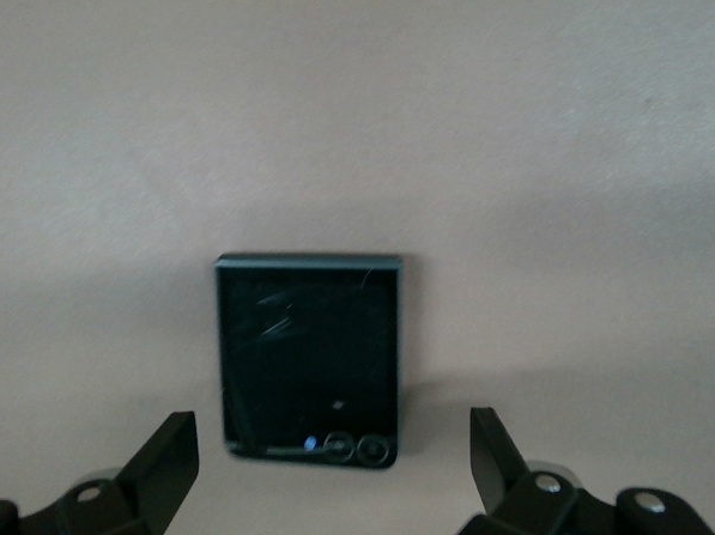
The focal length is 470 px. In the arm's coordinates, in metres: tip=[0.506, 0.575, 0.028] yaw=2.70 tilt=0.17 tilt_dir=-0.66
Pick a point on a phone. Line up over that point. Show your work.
Phone: pixel (310, 358)
Going straight down, the gripper lands at: (341, 404)
Error right in the image ≈ -0.011 m
Error up in the image ≈ 0.018 m
Image right, in the arm's axes = (cos(yaw), sin(yaw)) = (cos(2.70), sin(2.70)) = (-0.904, 0.427)
Image up, in the arm's axes = (-sin(yaw), cos(yaw)) = (-0.427, -0.904)
Move = error right * image right + error up * image up = -0.011 * (-0.904, 0.427) + 0.018 * (-0.427, -0.904) = (0.002, -0.021) m
Goal = tip + move = (0.506, 0.575) + (0.002, -0.021) = (0.508, 0.554) m
Length of the move = sqrt(0.002^2 + (-0.021)^2) = 0.021 m
Lined up already (within 0.02 m)? 0.021 >= 0.02, so no
